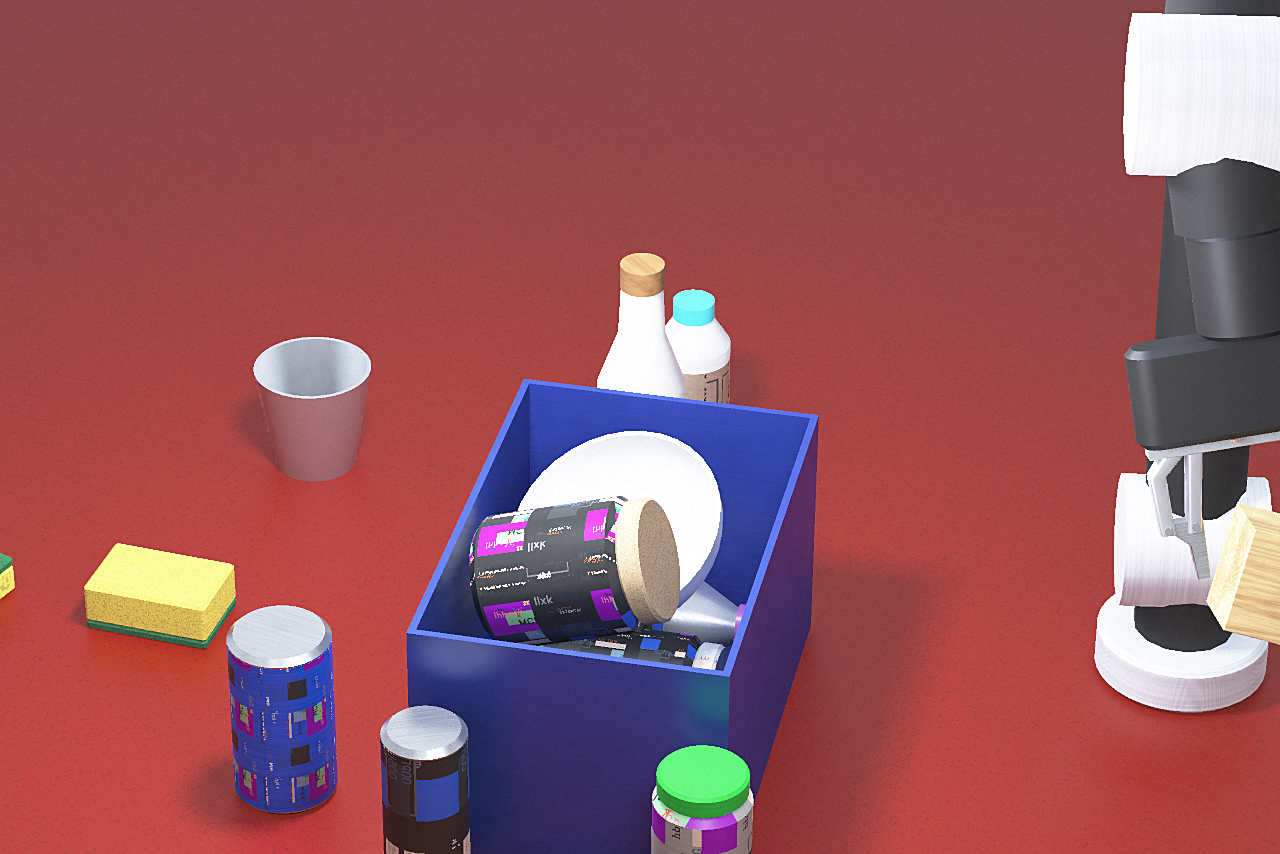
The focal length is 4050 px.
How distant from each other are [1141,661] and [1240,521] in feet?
1.51

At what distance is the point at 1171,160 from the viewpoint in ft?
6.99

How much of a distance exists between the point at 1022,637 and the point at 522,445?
36.6 centimetres

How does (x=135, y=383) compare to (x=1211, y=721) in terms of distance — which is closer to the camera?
(x=1211, y=721)

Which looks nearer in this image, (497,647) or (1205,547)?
(1205,547)

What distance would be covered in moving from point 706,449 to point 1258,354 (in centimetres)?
59.9

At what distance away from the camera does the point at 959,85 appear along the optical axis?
342.5 cm

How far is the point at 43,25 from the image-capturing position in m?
3.50

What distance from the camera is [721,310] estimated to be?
10.201 feet

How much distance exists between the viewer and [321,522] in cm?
285.8

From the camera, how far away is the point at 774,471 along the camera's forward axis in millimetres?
2691

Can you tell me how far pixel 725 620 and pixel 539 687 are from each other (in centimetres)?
26.3

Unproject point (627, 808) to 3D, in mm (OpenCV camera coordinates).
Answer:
(-8, 235, 2488)

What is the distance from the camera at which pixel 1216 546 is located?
2.62 meters

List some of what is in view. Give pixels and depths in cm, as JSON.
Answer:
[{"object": "cup", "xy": [313, 404], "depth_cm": 285.4}, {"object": "jar", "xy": [575, 571], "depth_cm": 248.3}]

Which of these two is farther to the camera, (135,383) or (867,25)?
(867,25)

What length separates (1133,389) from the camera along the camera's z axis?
218.1cm

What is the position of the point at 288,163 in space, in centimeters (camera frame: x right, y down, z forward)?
(-28.7, -21.5, 330.0)
